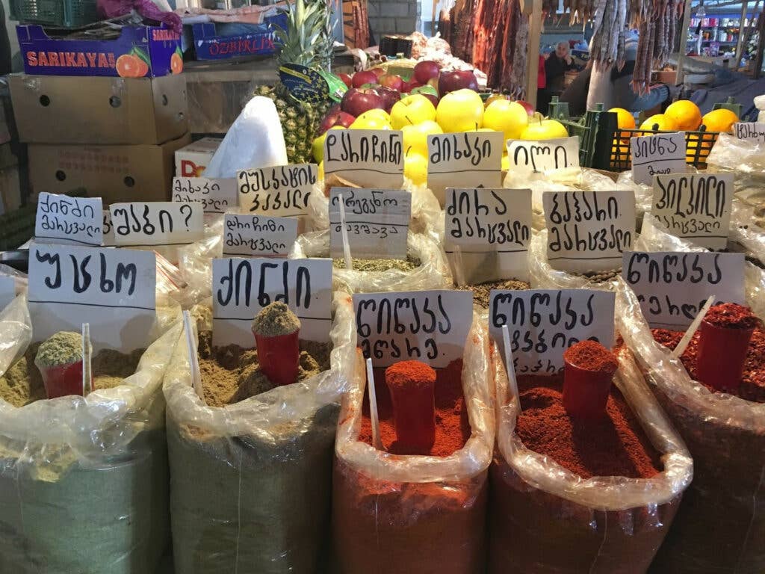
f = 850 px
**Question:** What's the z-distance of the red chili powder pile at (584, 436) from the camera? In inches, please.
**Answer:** It's 46.7 in away.

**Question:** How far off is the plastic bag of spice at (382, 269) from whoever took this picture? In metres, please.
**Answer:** I'd estimate 1.638 m.

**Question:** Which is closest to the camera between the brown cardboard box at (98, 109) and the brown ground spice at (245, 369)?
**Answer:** The brown ground spice, by the look of it.

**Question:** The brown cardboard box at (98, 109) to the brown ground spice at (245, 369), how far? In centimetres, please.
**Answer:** 129.3 cm or so.

